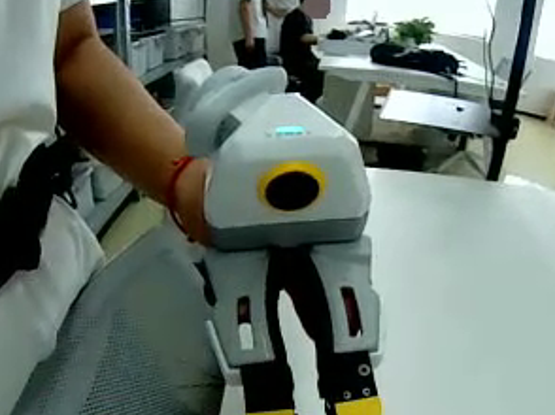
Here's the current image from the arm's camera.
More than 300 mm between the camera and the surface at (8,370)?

Nope

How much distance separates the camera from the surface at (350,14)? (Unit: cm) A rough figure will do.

406 cm

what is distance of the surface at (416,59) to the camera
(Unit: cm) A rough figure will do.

215 cm

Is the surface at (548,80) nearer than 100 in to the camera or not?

Nope

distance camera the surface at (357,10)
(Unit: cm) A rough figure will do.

401 cm

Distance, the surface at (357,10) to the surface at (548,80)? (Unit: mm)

2424 mm

